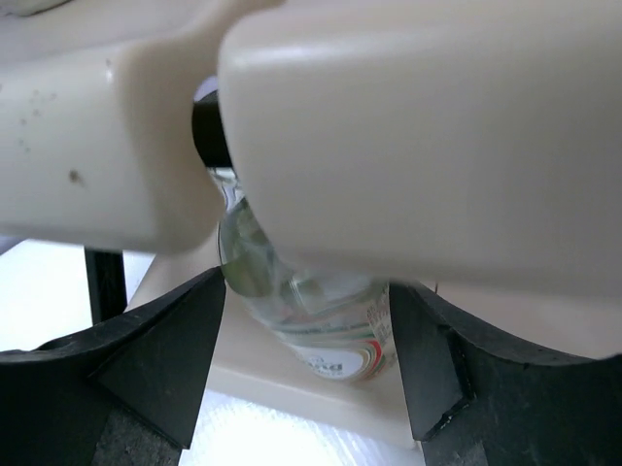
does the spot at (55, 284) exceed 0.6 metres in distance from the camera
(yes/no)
no
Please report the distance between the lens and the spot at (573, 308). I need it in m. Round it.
The estimated depth of the spot at (573, 308) from the camera is 0.19 metres.
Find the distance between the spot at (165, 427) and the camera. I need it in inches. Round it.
From the viewpoint of this photo, the spot at (165, 427) is 4 inches away.
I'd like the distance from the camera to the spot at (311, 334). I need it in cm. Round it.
The spot at (311, 334) sits 14 centimetres from the camera.
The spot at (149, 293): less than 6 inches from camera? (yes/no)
no
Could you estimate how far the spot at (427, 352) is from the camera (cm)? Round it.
The distance from the camera to the spot at (427, 352) is 10 centimetres.
